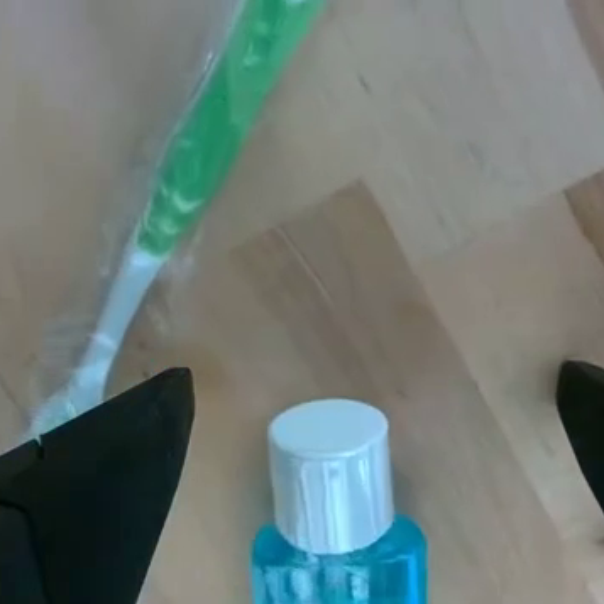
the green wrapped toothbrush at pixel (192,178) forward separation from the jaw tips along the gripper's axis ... 0.3 inches
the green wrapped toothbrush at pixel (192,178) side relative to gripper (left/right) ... left
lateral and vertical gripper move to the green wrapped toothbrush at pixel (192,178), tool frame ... left: 1.5 inches, up: 1.6 inches
